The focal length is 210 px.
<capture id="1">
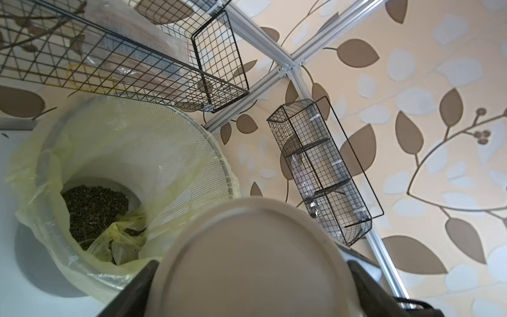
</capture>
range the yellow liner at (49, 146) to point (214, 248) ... 222 millimeters
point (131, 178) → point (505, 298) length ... 874 millimeters
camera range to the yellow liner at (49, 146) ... 207 millimeters
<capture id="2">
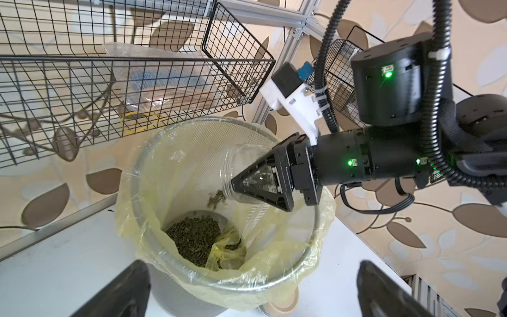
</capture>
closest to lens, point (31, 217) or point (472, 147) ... point (472, 147)
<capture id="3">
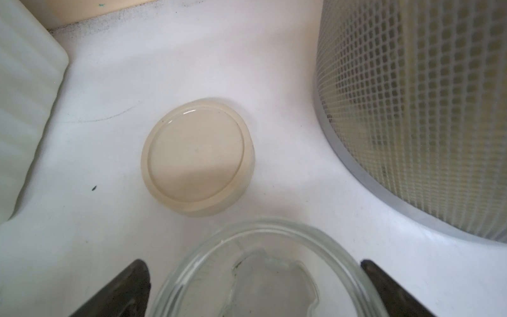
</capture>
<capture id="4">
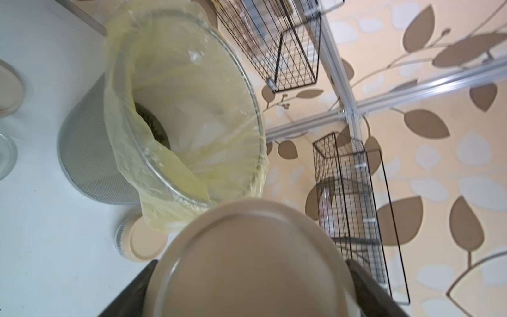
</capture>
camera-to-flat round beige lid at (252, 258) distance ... 80 millimeters
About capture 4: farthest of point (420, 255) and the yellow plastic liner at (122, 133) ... point (420, 255)
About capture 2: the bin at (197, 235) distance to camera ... 493 millimeters
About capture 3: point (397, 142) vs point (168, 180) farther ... point (168, 180)
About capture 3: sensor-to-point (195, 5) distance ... 240 millimeters
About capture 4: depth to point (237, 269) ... 79 millimeters
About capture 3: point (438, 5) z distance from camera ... 64 millimeters
